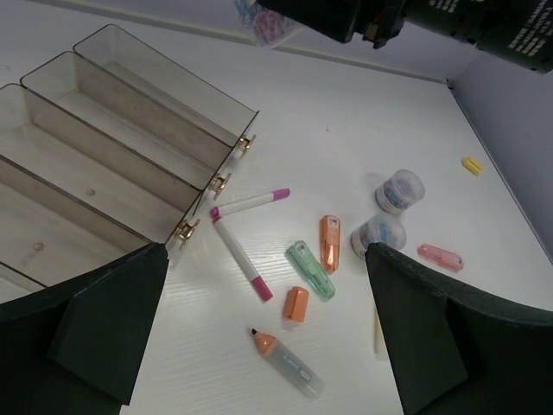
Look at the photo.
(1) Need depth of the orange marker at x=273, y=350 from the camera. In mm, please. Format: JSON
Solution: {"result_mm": 372}
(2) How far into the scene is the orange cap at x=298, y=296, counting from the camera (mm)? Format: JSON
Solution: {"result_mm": 412}
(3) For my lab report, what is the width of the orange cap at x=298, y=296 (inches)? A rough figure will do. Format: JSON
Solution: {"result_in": 1}
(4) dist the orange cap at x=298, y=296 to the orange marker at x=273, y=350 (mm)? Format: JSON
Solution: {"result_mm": 71}
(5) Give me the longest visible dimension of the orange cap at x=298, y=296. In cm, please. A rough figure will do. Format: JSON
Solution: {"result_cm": 4}
